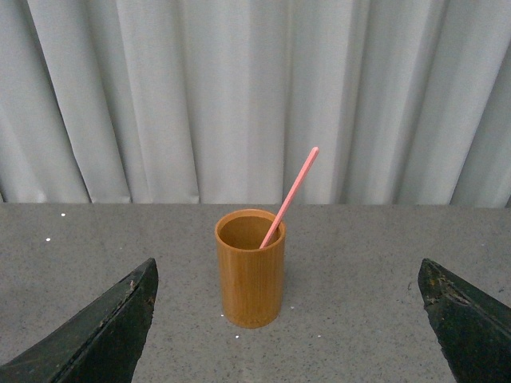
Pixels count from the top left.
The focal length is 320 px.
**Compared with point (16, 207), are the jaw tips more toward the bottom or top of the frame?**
Bottom

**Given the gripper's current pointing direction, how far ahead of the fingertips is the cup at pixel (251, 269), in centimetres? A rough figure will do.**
19 cm

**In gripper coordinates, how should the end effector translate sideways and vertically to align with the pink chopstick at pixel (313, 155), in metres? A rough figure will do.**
Right 0.06 m; down 0.07 m

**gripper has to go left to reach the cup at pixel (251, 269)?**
Yes

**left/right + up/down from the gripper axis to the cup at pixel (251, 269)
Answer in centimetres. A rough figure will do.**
Left 1 cm; down 18 cm

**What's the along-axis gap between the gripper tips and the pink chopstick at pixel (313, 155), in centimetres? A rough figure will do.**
26 cm

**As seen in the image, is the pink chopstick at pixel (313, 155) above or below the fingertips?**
Above

